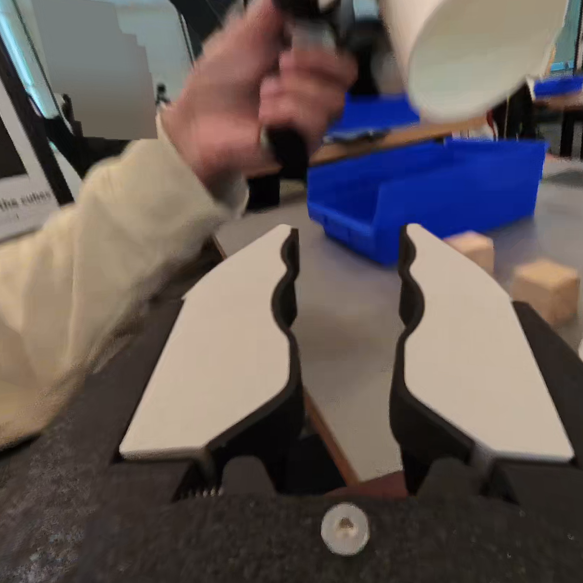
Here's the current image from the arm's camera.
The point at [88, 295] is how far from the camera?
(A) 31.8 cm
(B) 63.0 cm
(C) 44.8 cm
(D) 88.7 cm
A
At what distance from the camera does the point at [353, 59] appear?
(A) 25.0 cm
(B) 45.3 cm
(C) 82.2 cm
A
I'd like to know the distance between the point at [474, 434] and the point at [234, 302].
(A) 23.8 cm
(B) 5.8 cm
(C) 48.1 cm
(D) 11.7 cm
B
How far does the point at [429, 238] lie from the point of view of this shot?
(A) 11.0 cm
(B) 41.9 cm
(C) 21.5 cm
A
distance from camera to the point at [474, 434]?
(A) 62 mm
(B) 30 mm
A
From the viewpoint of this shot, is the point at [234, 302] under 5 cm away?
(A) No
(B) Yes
A
